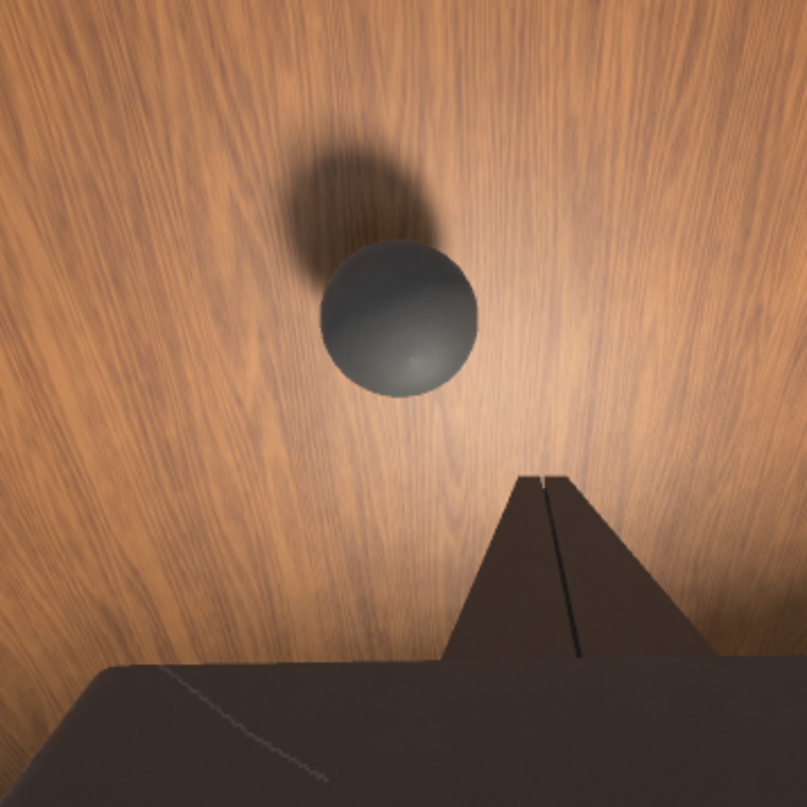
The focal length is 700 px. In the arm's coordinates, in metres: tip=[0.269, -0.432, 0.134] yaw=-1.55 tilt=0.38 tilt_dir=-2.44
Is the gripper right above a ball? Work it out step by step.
Ball: pixel (398, 317)
Spot straight below the gripper: (402, 191)
Error right in the picture ≈ -0.013 m
Error up in the picture ≈ -0.027 m
Picture right, in the arm's axes = (cos(yaw), sin(yaw)) = (cos(-1.55), sin(-1.55)) = (0.021, -1.000)
Picture up, in the arm's axes = (-sin(yaw), cos(yaw)) = (1.000, 0.021)
Move = error right · picture right + error up · picture up = -0.013 · (0.021, -1.000) + (-0.027) · (1.000, 0.021) = (-0.027, 0.012) m
New position = tip + move = (0.269, -0.432) + (-0.027, 0.012) = (0.242, -0.420) m
Distance to move = √((-0.027)² + 0.012²) = 0.030 m
Lined up (within 0.02 m)? 0.030 ≥ 0.02, so no
